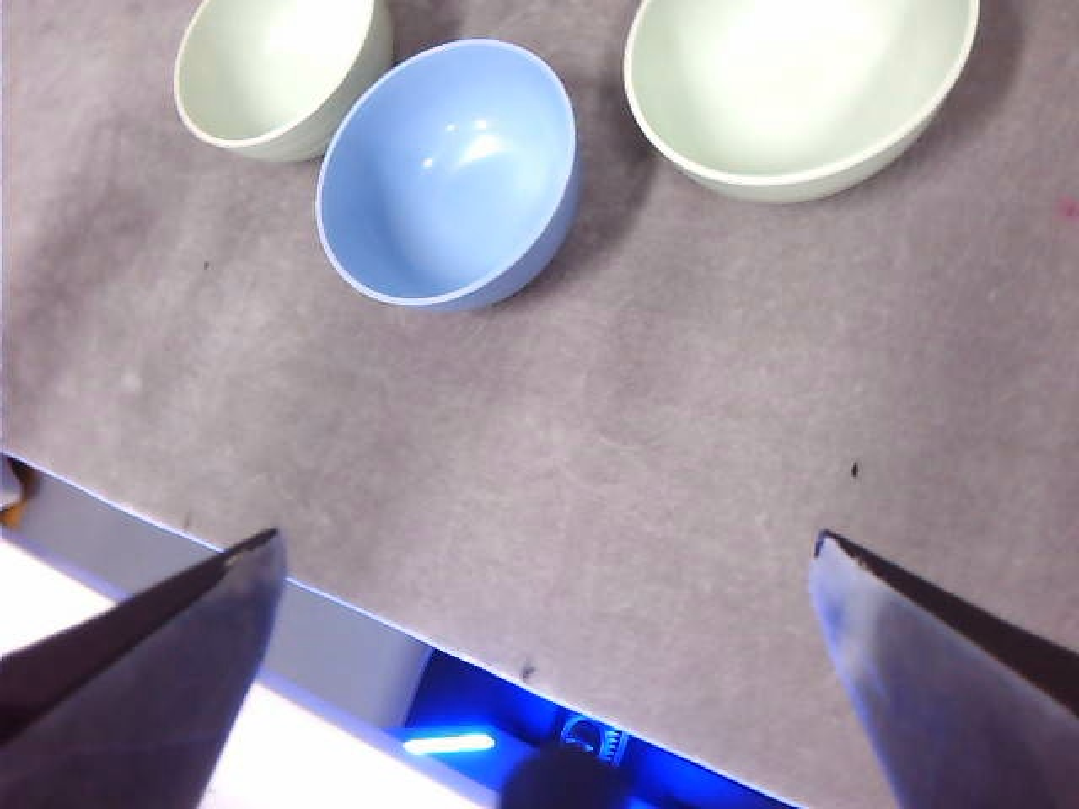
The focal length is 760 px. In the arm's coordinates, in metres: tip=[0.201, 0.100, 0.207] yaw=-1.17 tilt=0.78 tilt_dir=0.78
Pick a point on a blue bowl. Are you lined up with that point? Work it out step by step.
Blue bowl: at (450, 174)
Spot straight below the gripper: (714, 624)
Error right in the picture ≈ -0.126 m
Error up in the picture ≈ 0.236 m
Picture right, in the arm's axes = (cos(yaw), sin(yaw)) = (cos(-1.17), sin(-1.17)) = (0.390, -0.921)
Picture up, in the arm's axes = (-sin(yaw), cos(yaw)) = (0.921, 0.390)
Move = error right × picture right + error up × picture up = -0.126 × (0.390, -0.921) + 0.236 × (0.921, 0.390) = (0.168, 0.208) m
New position = tip + move = (0.201, 0.100) + (0.168, 0.208) = (0.369, 0.308) m
Distance to move = √(0.168² + 0.208²) = 0.267 m
Lined up (within 0.02 m)? 0.267 ≥ 0.02, so no
